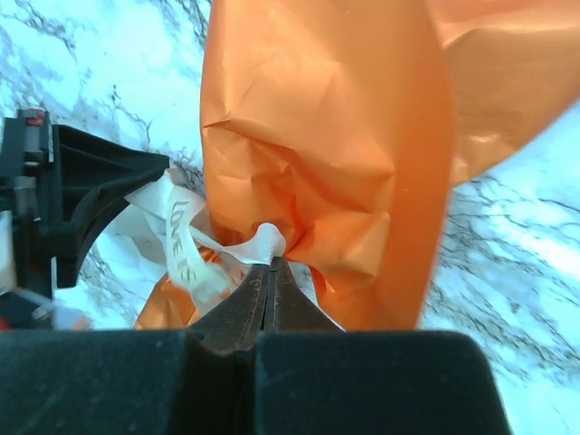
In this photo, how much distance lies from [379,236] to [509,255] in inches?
4.28

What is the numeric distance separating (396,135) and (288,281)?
9.2cm

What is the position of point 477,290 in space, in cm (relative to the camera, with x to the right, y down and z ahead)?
(12.6, 4.9, 25.3)

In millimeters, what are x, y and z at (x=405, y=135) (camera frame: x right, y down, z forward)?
(51, -36, 166)

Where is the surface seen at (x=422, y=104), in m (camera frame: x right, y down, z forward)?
(0.055, -0.046, 0.155)

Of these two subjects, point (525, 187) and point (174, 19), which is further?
point (174, 19)

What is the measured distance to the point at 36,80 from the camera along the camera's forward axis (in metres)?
0.369

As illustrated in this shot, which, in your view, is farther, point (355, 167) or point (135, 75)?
point (135, 75)

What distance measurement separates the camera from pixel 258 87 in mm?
169

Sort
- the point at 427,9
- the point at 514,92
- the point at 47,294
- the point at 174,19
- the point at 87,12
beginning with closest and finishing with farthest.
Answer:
1. the point at 427,9
2. the point at 514,92
3. the point at 47,294
4. the point at 174,19
5. the point at 87,12

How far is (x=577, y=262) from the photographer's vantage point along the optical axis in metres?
0.234

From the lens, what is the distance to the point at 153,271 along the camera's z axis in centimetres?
33.6

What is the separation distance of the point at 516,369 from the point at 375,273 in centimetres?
13.2

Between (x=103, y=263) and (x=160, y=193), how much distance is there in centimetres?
14.1

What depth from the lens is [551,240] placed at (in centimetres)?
23.8

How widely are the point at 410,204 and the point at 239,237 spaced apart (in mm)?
94

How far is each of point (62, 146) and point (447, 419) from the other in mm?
259

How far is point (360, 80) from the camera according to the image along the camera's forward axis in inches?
6.42

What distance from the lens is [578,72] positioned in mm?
154

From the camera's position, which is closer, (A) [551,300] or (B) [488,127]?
(B) [488,127]

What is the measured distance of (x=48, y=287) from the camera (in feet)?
0.637

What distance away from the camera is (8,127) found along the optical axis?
0.203 metres

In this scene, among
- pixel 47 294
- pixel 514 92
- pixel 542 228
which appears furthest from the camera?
pixel 542 228
